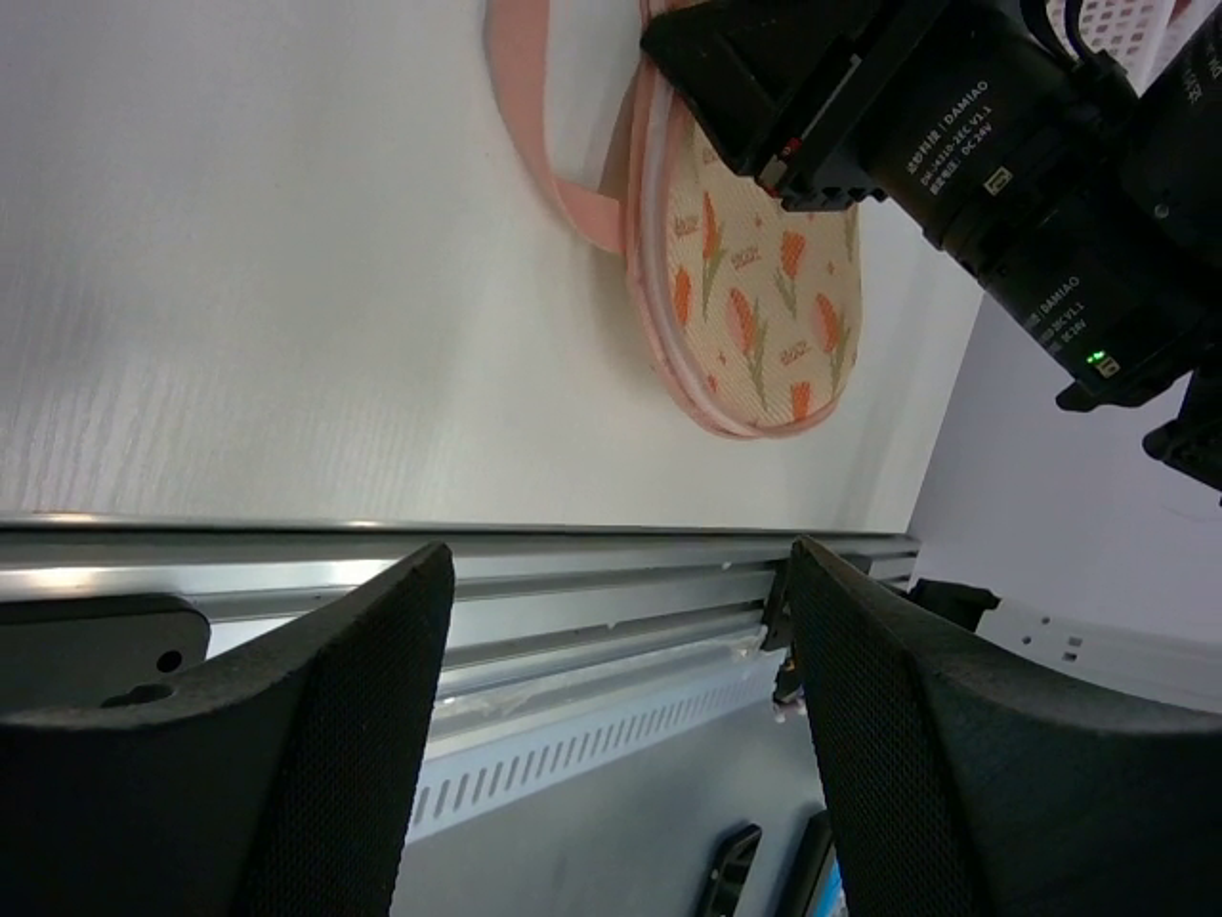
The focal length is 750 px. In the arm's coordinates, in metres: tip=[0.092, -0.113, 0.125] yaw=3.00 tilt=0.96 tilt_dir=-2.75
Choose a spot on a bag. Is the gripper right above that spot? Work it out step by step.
Bag: at (745, 287)
Spot straight below the gripper: (294, 414)
Offset right in the image ≈ 0.204 m
Offset up in the image ≈ 0.006 m
Image right, in the arm's axes = (cos(yaw), sin(yaw)) = (cos(3.00), sin(3.00)) = (-0.990, 0.141)
Image up, in the arm's axes = (-sin(yaw), cos(yaw)) = (-0.141, -0.990)
Move = offset right × image right + offset up × image up = 0.204 × (-0.990, 0.141) + 0.006 × (-0.141, -0.990) = (-0.203, 0.023) m
Target = tip + move = (0.092, -0.113) + (-0.203, 0.023) = (-0.111, -0.090) m
Length of the move = √((-0.203)² + 0.023²) = 0.204 m
Lined up (within 0.02 m)? 0.204 ≥ 0.02, so no
